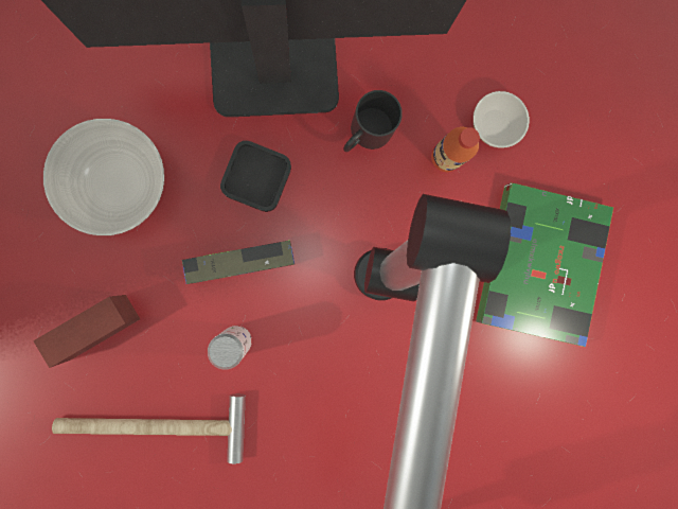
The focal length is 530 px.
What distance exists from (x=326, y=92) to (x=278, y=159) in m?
0.146

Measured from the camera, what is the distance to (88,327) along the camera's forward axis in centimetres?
83.2

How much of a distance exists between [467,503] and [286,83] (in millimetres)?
804

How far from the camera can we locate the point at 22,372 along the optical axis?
0.898 meters

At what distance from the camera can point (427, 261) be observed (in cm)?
46.3

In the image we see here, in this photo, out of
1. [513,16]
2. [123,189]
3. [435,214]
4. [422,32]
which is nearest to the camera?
[435,214]

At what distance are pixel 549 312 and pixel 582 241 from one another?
0.138 m

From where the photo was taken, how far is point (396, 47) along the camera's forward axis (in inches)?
37.81

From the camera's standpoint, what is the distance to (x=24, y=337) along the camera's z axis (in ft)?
2.953

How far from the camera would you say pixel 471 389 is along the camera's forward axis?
946 mm

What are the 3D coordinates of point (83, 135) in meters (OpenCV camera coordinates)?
(-0.422, -0.197, 0.880)

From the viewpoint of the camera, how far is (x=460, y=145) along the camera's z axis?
838 millimetres

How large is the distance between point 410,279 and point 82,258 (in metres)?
0.597

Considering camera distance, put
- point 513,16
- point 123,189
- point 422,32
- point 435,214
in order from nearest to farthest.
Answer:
point 435,214 < point 422,32 < point 123,189 < point 513,16

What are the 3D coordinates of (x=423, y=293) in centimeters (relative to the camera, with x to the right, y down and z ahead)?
(7.6, 3.5, 47.8)

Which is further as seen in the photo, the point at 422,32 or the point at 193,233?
the point at 193,233

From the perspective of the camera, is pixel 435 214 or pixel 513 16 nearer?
pixel 435 214

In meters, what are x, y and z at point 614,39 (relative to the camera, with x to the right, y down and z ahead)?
(0.512, -0.398, 0.988)

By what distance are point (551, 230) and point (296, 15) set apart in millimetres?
554

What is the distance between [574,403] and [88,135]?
96.2cm

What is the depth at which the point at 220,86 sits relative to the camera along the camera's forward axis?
92.7 cm

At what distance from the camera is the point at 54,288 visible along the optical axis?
906 mm

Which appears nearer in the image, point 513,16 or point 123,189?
point 123,189
